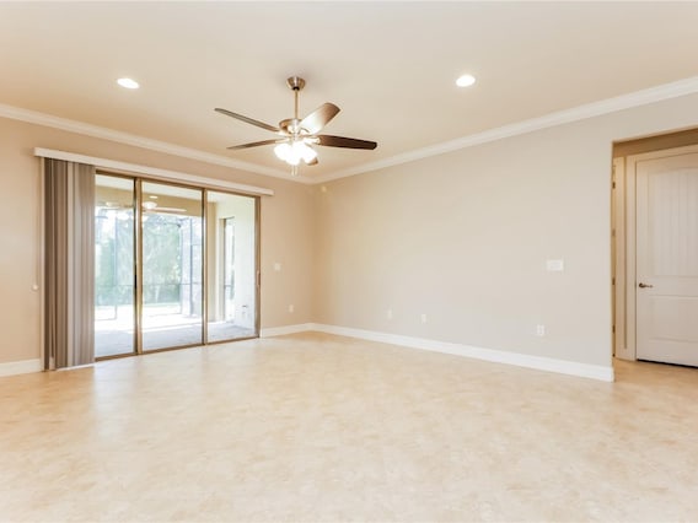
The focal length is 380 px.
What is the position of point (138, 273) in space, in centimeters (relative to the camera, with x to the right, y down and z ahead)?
(-282, 16, 517)

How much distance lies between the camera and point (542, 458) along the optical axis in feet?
7.41

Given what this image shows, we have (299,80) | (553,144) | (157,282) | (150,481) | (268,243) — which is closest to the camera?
(150,481)

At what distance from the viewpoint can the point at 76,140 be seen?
4688 millimetres

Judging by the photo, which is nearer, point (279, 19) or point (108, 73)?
point (279, 19)

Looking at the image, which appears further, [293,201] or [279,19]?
[293,201]

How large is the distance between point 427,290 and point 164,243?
12.8 feet

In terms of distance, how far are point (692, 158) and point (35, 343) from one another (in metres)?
7.92

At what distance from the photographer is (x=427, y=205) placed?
542 cm

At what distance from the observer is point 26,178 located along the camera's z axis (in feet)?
14.3

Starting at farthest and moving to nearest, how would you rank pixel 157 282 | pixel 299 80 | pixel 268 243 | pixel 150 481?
pixel 268 243 → pixel 157 282 → pixel 299 80 → pixel 150 481

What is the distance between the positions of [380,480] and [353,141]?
2533 millimetres

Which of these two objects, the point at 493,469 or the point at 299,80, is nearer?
the point at 493,469

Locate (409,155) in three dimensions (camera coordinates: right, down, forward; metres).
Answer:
(0.92, -1.59, 5.58)

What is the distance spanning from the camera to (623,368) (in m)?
4.33

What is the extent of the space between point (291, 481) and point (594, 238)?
12.3ft

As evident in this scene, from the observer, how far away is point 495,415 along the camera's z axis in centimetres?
293

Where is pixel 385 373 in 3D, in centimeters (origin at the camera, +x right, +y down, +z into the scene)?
(41, 124, 416)

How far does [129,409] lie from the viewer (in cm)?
320

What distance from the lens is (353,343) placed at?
230 inches

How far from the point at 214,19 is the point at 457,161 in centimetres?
345

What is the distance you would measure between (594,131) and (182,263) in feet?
18.5

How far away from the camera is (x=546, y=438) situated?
2.52m
